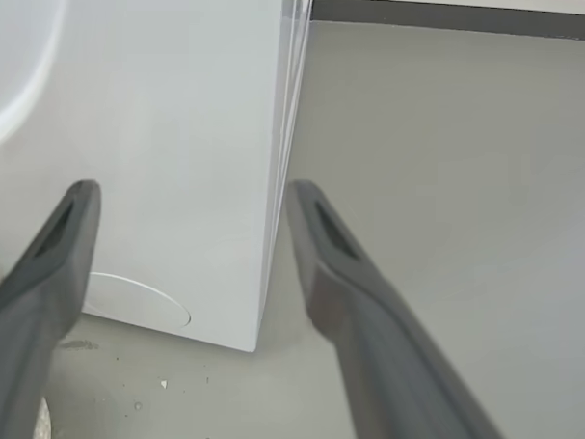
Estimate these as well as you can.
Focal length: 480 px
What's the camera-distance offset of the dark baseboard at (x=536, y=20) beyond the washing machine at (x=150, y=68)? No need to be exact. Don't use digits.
fifty-nine centimetres
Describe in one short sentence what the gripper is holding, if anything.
The gripper is open and isn't holding anything.
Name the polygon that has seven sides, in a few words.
A heptagon
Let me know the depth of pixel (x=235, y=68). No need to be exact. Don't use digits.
eighteen centimetres
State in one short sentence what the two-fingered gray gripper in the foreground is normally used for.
It is used for grasping and picking up objects.
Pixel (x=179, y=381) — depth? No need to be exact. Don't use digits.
forty-six centimetres
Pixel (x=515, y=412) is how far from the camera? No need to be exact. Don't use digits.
forty-eight centimetres
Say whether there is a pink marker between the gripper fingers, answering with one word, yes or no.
No
